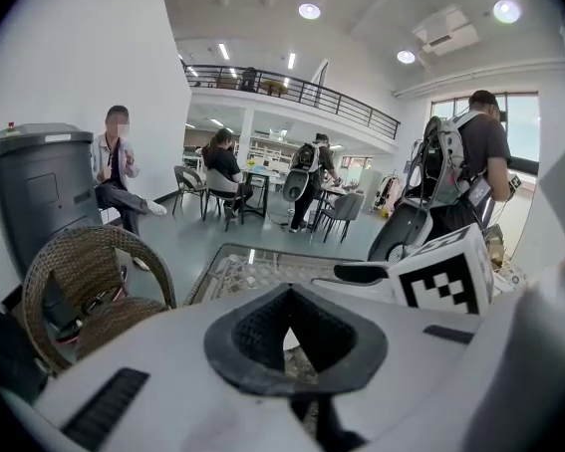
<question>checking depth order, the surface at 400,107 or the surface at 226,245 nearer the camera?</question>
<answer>The surface at 226,245 is nearer.</answer>
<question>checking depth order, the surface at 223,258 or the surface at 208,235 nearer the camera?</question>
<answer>The surface at 223,258 is nearer.</answer>
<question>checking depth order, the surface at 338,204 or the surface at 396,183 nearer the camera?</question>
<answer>The surface at 338,204 is nearer.</answer>
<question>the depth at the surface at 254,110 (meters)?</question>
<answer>I'd estimate 3.24 meters.</answer>
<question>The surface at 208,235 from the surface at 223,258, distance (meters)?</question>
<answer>~1.32 meters</answer>
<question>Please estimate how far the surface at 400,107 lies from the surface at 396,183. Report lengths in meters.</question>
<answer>Best guess: 2.98 meters.</answer>
